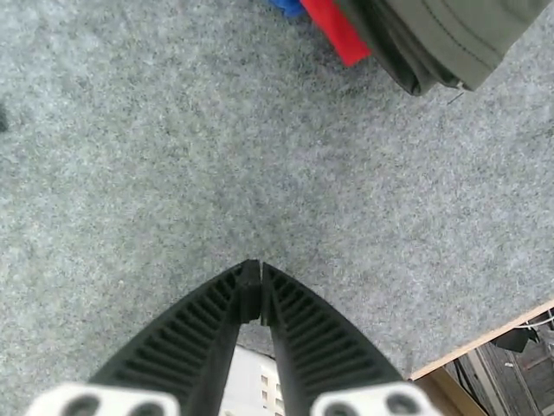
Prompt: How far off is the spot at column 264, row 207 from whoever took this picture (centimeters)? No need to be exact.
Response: 22

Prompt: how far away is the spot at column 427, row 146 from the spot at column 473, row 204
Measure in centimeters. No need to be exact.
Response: 5

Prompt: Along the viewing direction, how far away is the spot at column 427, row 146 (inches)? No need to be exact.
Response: 9

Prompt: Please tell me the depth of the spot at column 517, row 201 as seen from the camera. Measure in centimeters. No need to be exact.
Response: 23

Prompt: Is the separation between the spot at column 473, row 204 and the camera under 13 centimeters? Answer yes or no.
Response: No

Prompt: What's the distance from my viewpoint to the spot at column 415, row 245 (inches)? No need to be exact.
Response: 9

